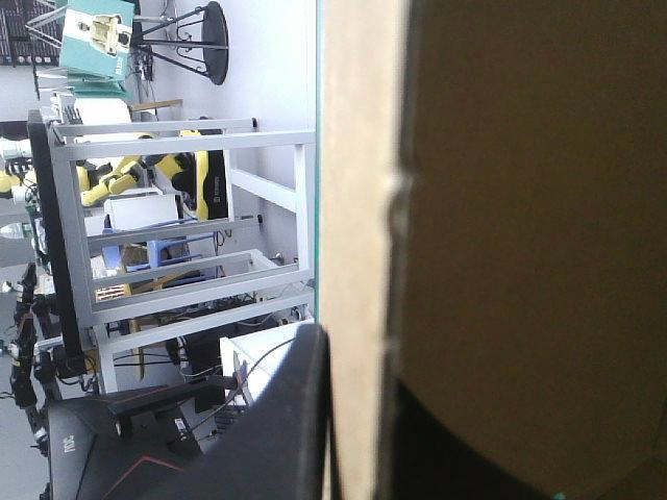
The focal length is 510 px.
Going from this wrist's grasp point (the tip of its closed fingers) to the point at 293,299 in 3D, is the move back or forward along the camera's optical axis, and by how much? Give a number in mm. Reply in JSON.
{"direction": "forward", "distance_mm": 2056}

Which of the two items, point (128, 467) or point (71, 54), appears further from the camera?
point (71, 54)

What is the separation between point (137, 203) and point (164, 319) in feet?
4.292

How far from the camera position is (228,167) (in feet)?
9.267

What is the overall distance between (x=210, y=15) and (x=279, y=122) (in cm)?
97.0

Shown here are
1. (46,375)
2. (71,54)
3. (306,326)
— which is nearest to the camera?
(306,326)

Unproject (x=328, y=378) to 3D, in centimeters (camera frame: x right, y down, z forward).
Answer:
(0.0, 2.9, 9.8)

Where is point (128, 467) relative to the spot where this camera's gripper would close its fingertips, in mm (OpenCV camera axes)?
(-597, 691, 1426)

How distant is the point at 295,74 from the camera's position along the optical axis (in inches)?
86.36

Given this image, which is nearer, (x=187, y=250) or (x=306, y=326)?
(x=306, y=326)

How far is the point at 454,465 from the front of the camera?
0.213ft

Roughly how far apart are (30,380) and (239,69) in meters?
1.750

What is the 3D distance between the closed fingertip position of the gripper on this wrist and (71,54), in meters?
3.799

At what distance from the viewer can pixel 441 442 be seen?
71 mm

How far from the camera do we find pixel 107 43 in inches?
133.68

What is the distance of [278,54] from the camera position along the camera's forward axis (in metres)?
2.293

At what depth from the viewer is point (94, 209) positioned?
361.5 centimetres

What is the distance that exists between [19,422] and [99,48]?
7.567 ft

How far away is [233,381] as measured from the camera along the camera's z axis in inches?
67.05

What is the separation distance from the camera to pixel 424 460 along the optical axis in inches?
2.60

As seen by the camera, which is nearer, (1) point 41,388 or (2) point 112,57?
(1) point 41,388

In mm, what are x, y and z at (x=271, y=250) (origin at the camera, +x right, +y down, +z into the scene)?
(-311, 141, 2763)

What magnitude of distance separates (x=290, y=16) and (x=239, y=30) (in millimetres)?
576

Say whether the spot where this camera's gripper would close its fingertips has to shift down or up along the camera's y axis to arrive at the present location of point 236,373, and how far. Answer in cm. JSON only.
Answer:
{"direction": "down", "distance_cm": 45.9}

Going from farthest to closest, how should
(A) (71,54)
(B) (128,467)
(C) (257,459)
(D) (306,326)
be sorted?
1. (A) (71,54)
2. (B) (128,467)
3. (D) (306,326)
4. (C) (257,459)

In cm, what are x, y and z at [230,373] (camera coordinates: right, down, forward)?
(-33.2, 50.3, 174.1)

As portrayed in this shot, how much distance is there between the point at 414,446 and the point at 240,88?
2817 mm
